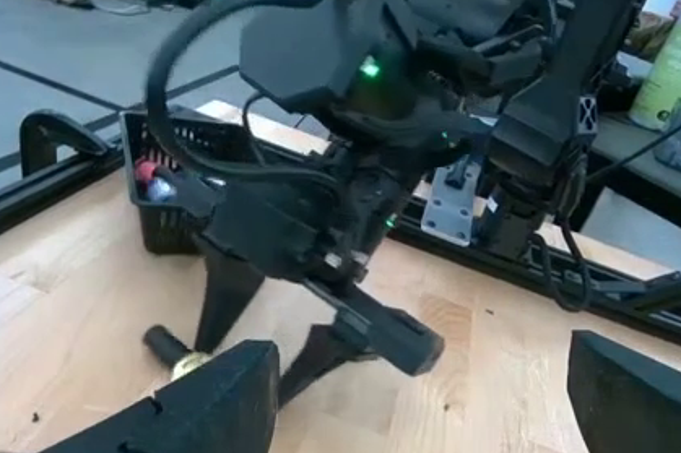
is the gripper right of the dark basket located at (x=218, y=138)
yes

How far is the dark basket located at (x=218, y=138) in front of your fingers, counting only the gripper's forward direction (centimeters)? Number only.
41.2

